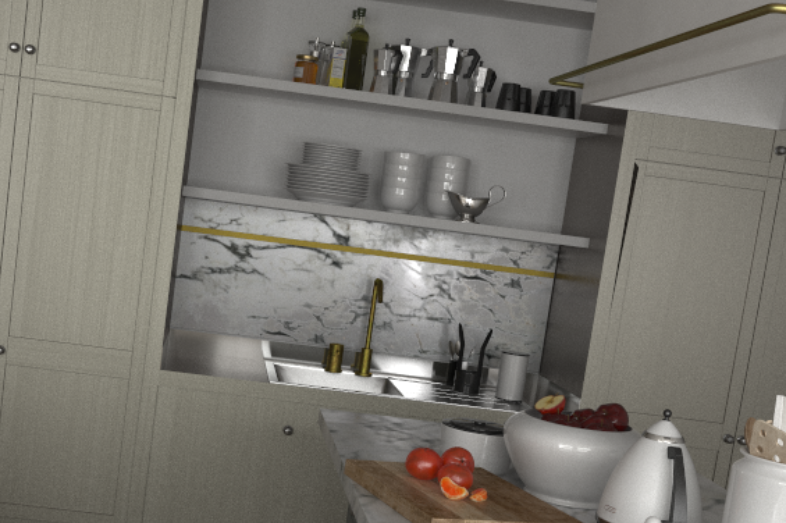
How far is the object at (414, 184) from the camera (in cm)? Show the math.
Edge pixels: (381, 180), (466, 187)
True span ≈ 29.4 cm
Span in the image = √((466 - 381)² + (187 - 180)²) = 85 px
Focal length ≈ 1230 px
Depth = focal length · true span / span in the image = 1230 · 29.4 / 85 = 425.4 cm
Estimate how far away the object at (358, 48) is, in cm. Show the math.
Edge pixels: (361, 6), (350, 89)
True span ≈ 27.6 cm
Span in the image = √((361 - 350)² + (89 - 6)²) = 84 px
Depth = focal length · true span / span in the image = 1230 · 27.6 / 84 = 404.1 cm
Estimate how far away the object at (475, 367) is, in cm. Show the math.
Edge pixels: (452, 358), (527, 371)
True span ≈ 26.0 cm
Span in the image = √((527 - 452)² + (371 - 358)²) = 76 px
Depth = focal length · true span / span in the image = 1230 · 26.0 / 76 = 420.8 cm
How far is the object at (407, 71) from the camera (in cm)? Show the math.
Edge pixels: (407, 38), (407, 96)
True span ≈ 19.7 cm
Span in the image = 96 - 38 = 58 px
Depth = focal length · true span / span in the image = 1230 · 19.7 / 58 = 417.8 cm
